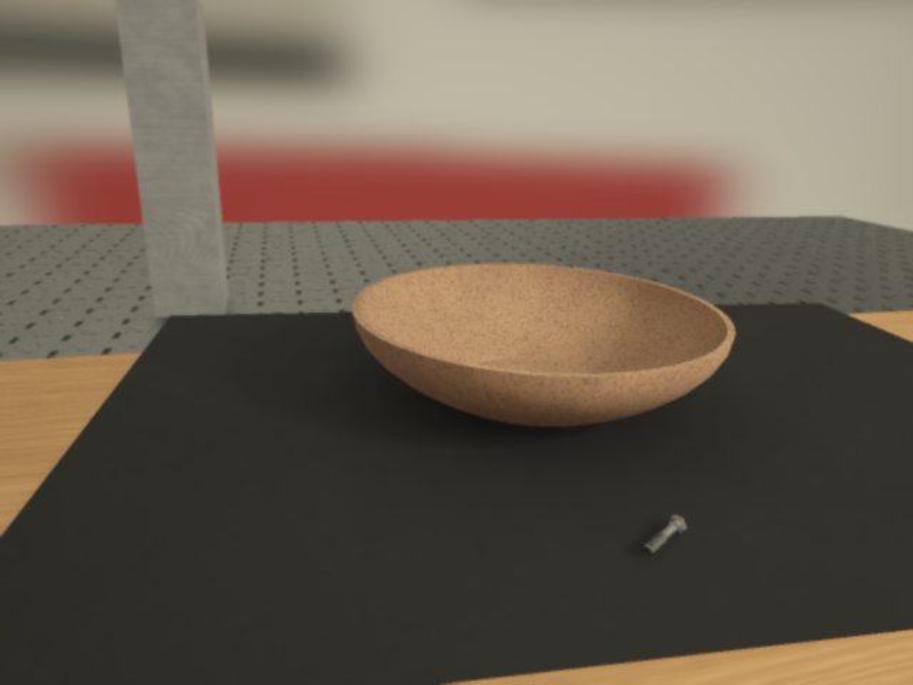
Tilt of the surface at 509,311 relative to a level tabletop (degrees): 39
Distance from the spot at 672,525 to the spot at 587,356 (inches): 6.5
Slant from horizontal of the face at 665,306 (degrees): 66
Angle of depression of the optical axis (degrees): 20
